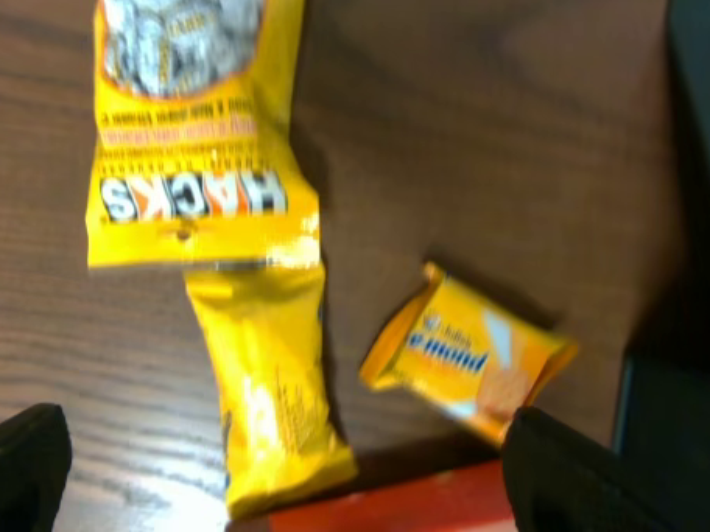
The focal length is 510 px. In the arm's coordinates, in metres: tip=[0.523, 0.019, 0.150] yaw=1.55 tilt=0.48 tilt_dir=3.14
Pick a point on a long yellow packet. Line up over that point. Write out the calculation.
Long yellow packet: at (271, 378)
Going straight down, the gripper lands at: (282, 337)
Offset right in the image ≈ -0.005 m
Offset up in the image ≈ -0.017 m
Image right, in the arm's axes = (cos(yaw), sin(yaw)) = (cos(1.55), sin(1.55)) = (0.021, 1.000)
Image up, in the arm's axes = (-sin(yaw), cos(yaw)) = (-1.000, 0.021)
Move = offset right · image right + offset up · image up = -0.005 · (0.021, 1.000) + (-0.017) · (-1.000, 0.021) = (0.017, -0.005) m
New position = tip + move = (0.523, 0.019) + (0.017, -0.005) = (0.540, 0.014) m
Length of the move = √(0.017² + (-0.005)²) = 0.018 m
Lined up to begin with (within 0.02 m)? 0.018 < 0.02, so yes
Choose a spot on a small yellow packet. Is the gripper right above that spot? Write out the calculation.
Small yellow packet: at (464, 353)
Going straight down, the gripper lands at: (282, 337)
Offset right in the image ≈ 0.081 m
Offset up in the image ≈ -0.007 m
Image right, in the arm's axes = (cos(yaw), sin(yaw)) = (cos(1.55), sin(1.55)) = (0.021, 1.000)
Image up, in the arm's axes = (-sin(yaw), cos(yaw)) = (-1.000, 0.021)
Move = offset right · image right + offset up · image up = 0.081 · (0.021, 1.000) + (-0.007) · (-1.000, 0.021) = (0.009, 0.081) m
New position = tip + move = (0.523, 0.019) + (0.009, 0.081) = (0.532, 0.100) m
Length of the move = √(0.009² + 0.081²) = 0.081 m
Lined up (within 0.02 m)? 0.081 ≥ 0.02, so no
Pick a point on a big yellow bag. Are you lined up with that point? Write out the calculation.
Big yellow bag: at (195, 112)
Going straight down, the gripper lands at: (282, 337)
Offset right in the image ≈ -0.039 m
Offset up in the image ≈ 0.097 m
Image right, in the arm's axes = (cos(yaw), sin(yaw)) = (cos(1.55), sin(1.55)) = (0.021, 1.000)
Image up, in the arm's axes = (-sin(yaw), cos(yaw)) = (-1.000, 0.021)
Move = offset right · image right + offset up · image up = -0.039 · (0.021, 1.000) + 0.097 · (-1.000, 0.021) = (-0.098, -0.037) m
New position = tip + move = (0.523, 0.019) + (-0.098, -0.037) = (0.425, -0.018) m
Length of the move = √((-0.098)² + (-0.037)²) = 0.105 m
Lined up (within 0.02 m)? 0.105 ≥ 0.02, so no
